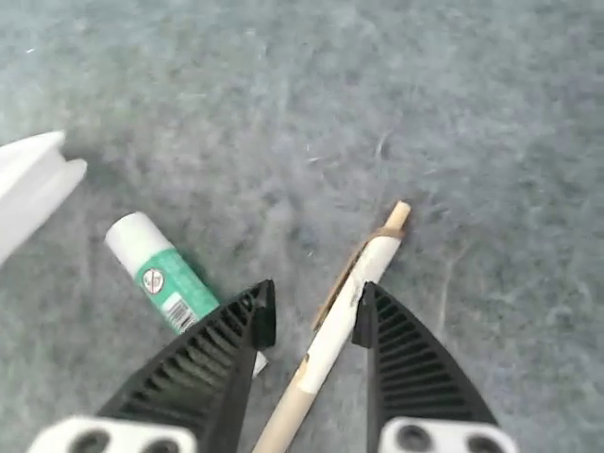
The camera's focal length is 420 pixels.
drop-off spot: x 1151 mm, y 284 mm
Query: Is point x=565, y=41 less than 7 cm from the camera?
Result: Nope.
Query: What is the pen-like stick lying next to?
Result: A green-and-white tube
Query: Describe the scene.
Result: A few items lie on a mottled grey surface, seen from above a gripper with two black ribbed fingers. There is a green-and-white tube, a slim beige-and-white pen-like stick, and part of a white object at the left edge.
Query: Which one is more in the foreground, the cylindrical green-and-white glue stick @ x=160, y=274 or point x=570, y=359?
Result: Point x=570, y=359.
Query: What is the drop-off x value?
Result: The drop-off x value is 1151 mm.
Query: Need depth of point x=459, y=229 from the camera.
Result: 15.8 cm.
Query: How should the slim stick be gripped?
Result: Gently, across its narrow middle
